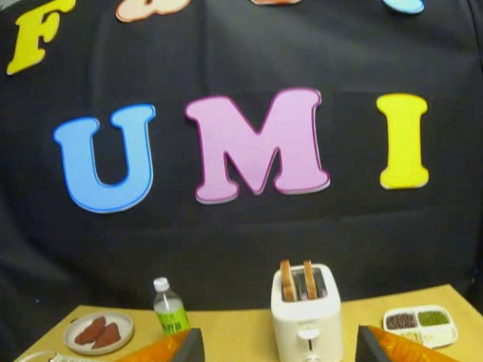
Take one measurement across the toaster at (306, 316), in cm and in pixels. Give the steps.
Physical size ≈ 11.5 cm
Opposite edges: (271, 319), (341, 314)
Size in the image = √((341 - 271)² + (319 - 314)²) = 70 px
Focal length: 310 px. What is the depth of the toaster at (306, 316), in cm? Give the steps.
Distance from the camera = focal length · physical size / size in the image = 310 · 11.5 / 70 = 50.9 cm
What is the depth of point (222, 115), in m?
0.74
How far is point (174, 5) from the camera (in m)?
0.66
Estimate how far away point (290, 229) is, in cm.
82.3
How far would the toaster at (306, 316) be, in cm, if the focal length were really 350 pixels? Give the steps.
Distance from the camera = focal length · physical size / size in the image = 350 · 11.5 / 70 = 57.5 cm
